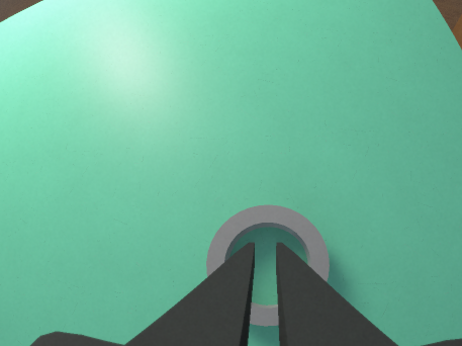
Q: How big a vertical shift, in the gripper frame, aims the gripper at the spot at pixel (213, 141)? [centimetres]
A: Up by 6.2 cm
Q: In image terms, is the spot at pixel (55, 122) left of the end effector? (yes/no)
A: Yes
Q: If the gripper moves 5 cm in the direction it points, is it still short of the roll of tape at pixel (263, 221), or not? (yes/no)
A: Yes
